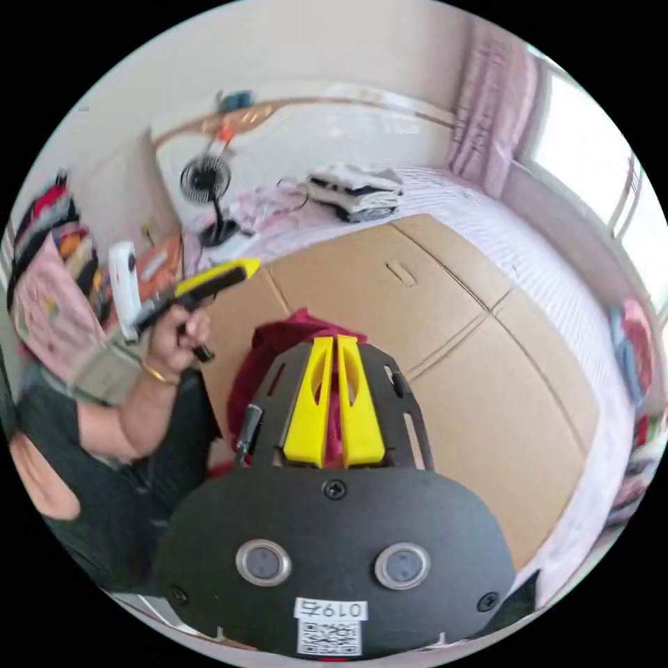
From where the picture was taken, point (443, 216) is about 0.73 meters away.
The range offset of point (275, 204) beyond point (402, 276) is 0.21 meters.
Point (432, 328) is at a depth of 0.43 meters.
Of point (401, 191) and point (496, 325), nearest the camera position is point (496, 325).
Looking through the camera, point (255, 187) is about 0.75 meters away.
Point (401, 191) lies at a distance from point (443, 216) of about 0.26 meters.
